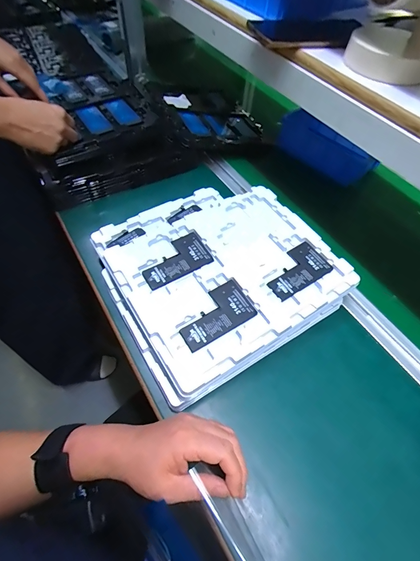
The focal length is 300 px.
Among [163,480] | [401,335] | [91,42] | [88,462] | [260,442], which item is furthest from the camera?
[91,42]

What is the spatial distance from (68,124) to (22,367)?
2.836ft

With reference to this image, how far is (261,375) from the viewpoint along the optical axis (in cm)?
37.6

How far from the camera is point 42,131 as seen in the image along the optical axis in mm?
462

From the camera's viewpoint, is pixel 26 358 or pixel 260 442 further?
pixel 26 358

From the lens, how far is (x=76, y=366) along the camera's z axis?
108.6 centimetres

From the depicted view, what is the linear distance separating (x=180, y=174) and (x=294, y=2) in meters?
0.30

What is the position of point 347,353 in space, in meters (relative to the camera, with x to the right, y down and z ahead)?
(0.181, 0.097, 0.393)

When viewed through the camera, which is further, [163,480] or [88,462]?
[88,462]

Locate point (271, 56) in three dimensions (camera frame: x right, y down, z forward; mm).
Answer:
(86, -311, 416)

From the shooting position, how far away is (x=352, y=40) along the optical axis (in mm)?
351

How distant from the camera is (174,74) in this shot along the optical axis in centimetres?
94.1

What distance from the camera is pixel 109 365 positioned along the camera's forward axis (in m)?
1.05

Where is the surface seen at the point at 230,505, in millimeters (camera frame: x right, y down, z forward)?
(21, 227, 302)

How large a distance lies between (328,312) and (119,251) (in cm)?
30.4

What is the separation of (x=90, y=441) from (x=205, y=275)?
226 mm

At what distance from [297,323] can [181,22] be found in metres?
0.62

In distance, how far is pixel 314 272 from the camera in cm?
40.7

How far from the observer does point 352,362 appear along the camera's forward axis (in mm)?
388

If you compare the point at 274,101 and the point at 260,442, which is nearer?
the point at 260,442

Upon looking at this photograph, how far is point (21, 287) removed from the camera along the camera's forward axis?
821mm

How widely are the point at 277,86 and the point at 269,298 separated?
1.016ft

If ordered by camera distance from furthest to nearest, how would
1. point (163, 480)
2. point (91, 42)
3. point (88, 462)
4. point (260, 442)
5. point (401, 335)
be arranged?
point (91, 42) → point (401, 335) → point (260, 442) → point (88, 462) → point (163, 480)
